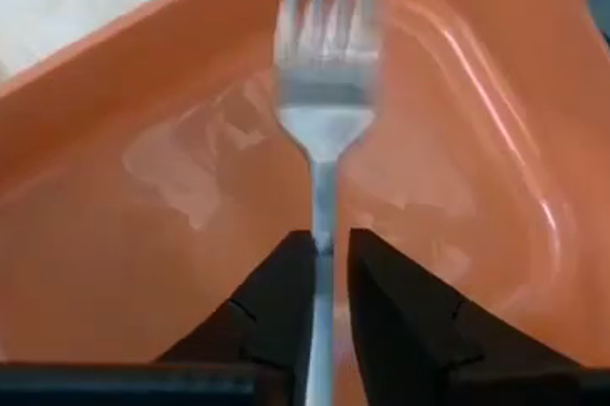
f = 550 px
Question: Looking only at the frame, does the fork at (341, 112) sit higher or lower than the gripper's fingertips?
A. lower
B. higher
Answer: B

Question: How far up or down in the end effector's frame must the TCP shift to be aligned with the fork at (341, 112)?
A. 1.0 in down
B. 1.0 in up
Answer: B

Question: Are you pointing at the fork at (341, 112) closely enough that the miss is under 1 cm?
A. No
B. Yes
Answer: A

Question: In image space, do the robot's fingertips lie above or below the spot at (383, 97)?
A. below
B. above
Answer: A

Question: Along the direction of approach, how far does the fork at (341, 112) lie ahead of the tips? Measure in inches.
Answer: 0.5 in.

